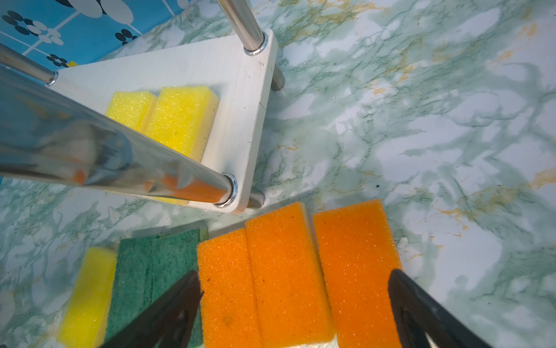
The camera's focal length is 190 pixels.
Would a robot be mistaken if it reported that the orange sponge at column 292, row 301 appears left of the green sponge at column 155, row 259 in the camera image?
Yes.
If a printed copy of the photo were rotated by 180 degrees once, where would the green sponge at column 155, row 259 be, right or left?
Right.
